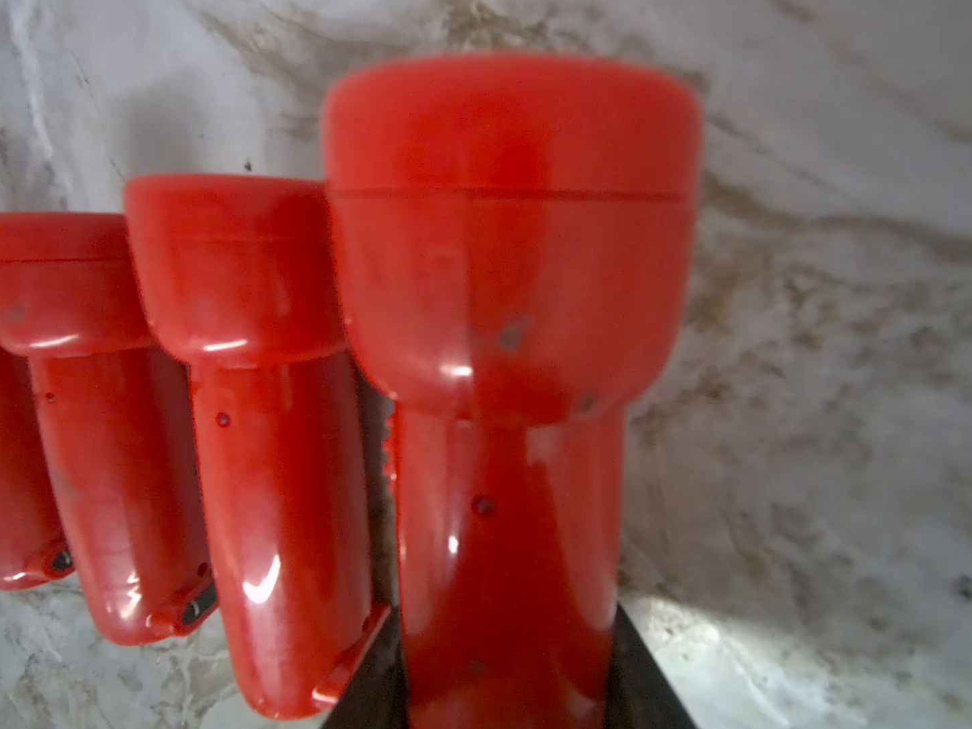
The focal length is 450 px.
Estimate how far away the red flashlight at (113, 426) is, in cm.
11.8
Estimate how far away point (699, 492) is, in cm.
9.4
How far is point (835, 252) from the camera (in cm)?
7.8
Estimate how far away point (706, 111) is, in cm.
8.3
